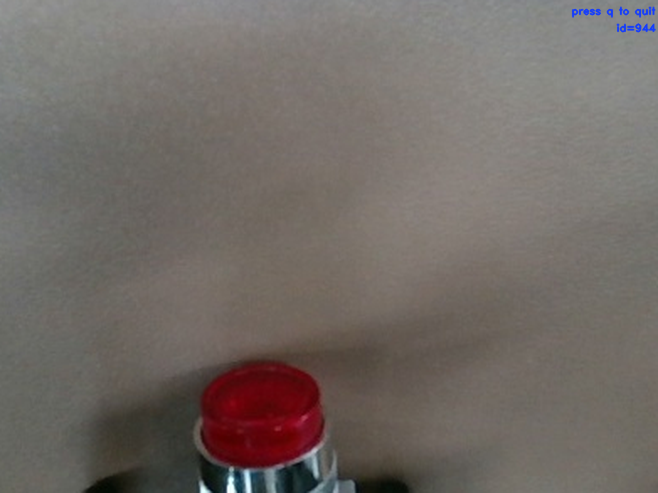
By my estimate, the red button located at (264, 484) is 0.117 m from the camera.
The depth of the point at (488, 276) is 0.135 m.
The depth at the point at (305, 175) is 0.125 m.
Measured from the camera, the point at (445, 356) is 0.140 m away.
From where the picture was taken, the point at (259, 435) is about 0.118 m away.
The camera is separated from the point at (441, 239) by 0.131 m.
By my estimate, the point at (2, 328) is 0.132 m from the camera.
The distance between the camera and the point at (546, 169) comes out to 0.128 m.
